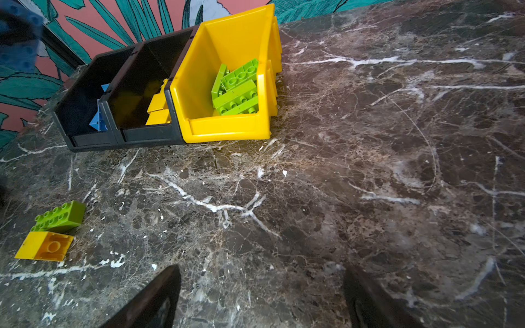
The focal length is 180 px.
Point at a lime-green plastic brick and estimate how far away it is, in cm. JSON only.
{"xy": [59, 220], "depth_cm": 26.3}
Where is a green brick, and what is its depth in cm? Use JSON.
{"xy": [217, 90], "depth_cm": 27.4}
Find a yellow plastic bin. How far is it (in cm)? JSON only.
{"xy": [239, 38], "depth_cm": 29.0}
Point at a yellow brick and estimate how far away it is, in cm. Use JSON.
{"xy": [46, 245], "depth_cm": 23.8}
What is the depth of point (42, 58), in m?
0.573
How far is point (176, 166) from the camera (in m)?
0.275
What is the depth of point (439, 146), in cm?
18.7
